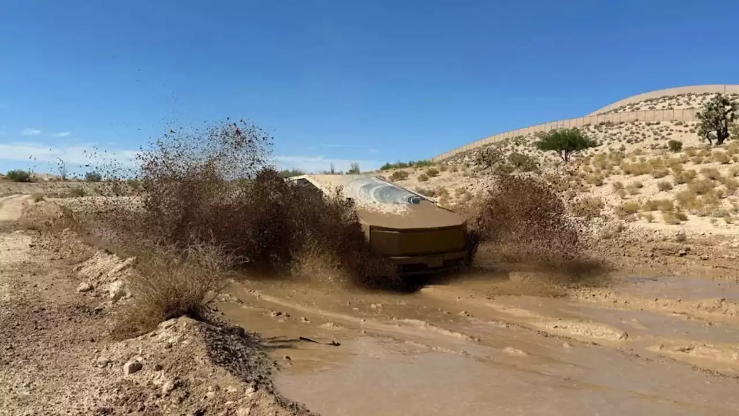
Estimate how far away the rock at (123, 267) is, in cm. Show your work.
Endpoints: (107, 275), (135, 258)
Real size ~ 45.8 cm
Size in the image = sqrt((135 - 107)**2 + (275 - 258)**2) = 33 px
Focal length ~ 560 px
Depth = focal length * real size / size in the image = 560 * 45.8 / 33 = 777.2 cm
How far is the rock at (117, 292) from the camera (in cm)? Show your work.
Endpoints: (116, 280), (116, 301)
Real size ~ 25.7 cm
Size in the image = 301 - 280 = 21 px
Depth = focal length * real size / size in the image = 560 * 25.7 / 21 = 685.3 cm
